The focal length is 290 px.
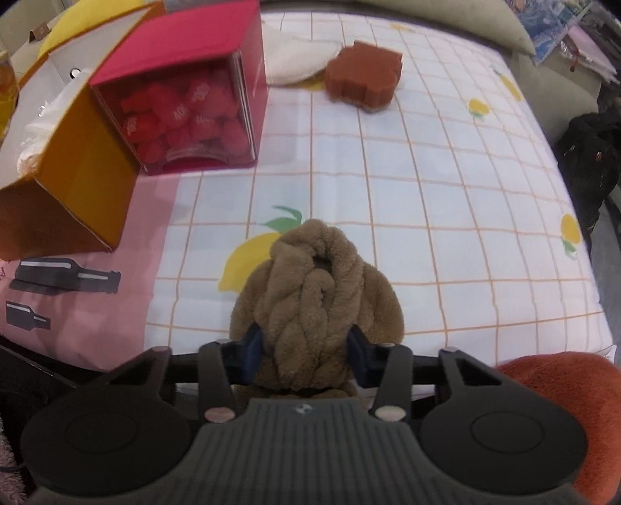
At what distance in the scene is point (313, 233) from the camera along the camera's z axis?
14.7 cm

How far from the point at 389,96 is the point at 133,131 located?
0.247 metres

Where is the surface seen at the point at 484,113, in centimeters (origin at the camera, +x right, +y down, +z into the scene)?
(22.9, -19.0, 28.5)

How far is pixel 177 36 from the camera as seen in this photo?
15.0cm

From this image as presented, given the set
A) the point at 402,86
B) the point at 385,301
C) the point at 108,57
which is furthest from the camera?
the point at 402,86

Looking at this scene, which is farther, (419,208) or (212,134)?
(419,208)

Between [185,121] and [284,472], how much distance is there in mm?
228

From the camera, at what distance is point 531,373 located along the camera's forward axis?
141 millimetres

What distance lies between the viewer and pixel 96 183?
176 millimetres

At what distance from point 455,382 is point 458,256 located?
0.176 m

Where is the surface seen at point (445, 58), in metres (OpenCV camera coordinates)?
(0.219, -0.320, 0.333)

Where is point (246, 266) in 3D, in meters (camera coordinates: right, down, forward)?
(-0.043, 0.003, 0.210)

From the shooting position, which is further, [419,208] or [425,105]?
[425,105]

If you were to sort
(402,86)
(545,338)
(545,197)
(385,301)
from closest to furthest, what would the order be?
(385,301) → (545,338) → (545,197) → (402,86)

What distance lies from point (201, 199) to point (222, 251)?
53 millimetres

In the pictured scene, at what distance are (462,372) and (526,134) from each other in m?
0.383

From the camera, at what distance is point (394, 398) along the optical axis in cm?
6.2

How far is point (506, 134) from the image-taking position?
274 mm

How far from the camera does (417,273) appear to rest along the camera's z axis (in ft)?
0.689

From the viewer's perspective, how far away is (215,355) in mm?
85

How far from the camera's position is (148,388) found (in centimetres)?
6.1

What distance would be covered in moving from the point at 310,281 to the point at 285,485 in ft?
0.336
